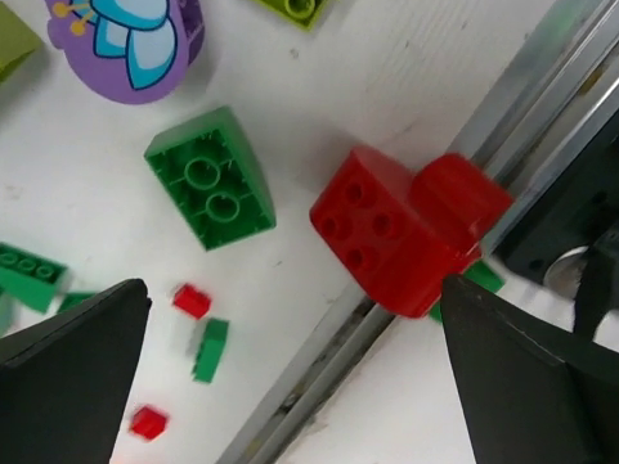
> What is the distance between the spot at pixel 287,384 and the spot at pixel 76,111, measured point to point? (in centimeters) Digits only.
18.1
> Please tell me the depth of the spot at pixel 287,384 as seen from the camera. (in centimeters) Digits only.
28.9
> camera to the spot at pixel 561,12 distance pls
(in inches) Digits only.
7.6
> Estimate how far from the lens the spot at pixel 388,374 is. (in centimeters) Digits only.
28.0
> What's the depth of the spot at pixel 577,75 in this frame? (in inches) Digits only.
8.2
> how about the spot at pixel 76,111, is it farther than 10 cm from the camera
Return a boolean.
true
